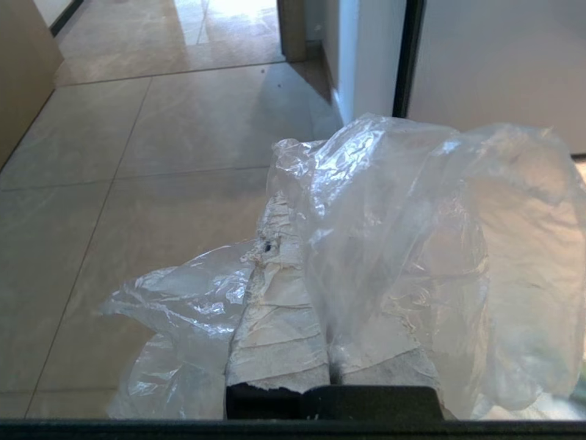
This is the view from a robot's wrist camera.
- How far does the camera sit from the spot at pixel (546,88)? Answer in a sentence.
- The spot at pixel (546,88) appears at a camera distance of 0.918 metres.
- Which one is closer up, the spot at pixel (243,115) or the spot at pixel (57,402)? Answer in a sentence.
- When the spot at pixel (243,115) and the spot at pixel (57,402) are compared by distance to the camera, the closer is the spot at pixel (57,402).
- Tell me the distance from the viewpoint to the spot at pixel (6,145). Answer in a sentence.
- From the lens, the spot at pixel (6,145) is about 1.261 metres away.
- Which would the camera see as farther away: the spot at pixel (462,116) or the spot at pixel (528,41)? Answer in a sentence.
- In this photo, of the spot at pixel (462,116) and the spot at pixel (528,41), the more distant one is the spot at pixel (462,116).
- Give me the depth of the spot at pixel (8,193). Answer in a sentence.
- Along the camera's viewing axis, the spot at pixel (8,193) is 1.160 metres out.
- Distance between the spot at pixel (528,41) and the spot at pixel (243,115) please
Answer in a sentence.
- From the spot at pixel (528,41) to the spot at pixel (243,115) it is 0.828 metres.
